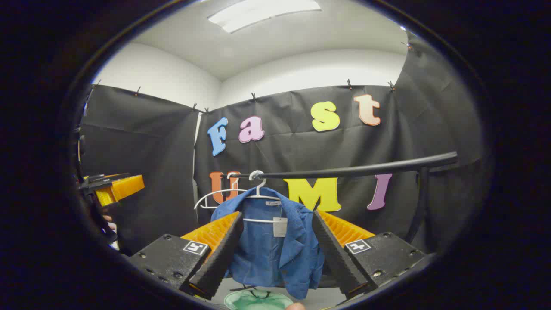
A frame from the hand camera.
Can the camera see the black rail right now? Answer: Yes.
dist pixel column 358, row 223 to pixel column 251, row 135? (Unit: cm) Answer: Approximately 103.0 cm.
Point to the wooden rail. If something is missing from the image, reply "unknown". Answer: unknown
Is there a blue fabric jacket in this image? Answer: Yes.
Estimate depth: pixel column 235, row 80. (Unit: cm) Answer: Approximately 172.1 cm.
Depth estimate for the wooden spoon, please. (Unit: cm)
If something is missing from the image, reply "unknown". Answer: unknown
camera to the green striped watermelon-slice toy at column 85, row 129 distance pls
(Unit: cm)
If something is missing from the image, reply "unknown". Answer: unknown
